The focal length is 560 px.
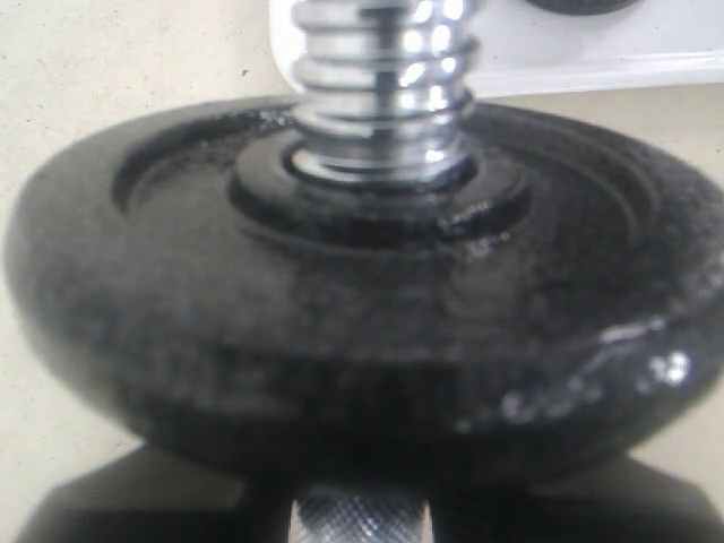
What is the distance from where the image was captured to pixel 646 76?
0.878 ft

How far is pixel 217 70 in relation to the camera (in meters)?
0.280

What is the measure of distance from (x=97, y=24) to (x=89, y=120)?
0.054 m

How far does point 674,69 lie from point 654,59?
11mm

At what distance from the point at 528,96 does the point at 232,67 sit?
0.147m

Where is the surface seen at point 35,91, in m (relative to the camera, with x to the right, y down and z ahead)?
(-0.161, -0.077, 0.280)

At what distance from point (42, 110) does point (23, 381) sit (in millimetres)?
131

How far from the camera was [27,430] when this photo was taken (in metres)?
0.237

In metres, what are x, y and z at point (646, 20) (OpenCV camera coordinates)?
(0.139, -0.109, 0.273)

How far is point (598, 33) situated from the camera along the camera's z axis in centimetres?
27.3

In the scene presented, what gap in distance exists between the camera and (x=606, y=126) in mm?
264

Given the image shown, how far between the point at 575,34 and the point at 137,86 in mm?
217

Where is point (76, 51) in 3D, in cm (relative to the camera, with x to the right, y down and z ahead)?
(-14.4, -9.9, 28.6)

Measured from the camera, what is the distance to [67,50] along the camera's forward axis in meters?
0.286

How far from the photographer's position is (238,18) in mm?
288

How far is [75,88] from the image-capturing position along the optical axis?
28.0cm

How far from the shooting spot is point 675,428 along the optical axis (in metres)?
0.228

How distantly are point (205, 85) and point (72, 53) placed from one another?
71 mm
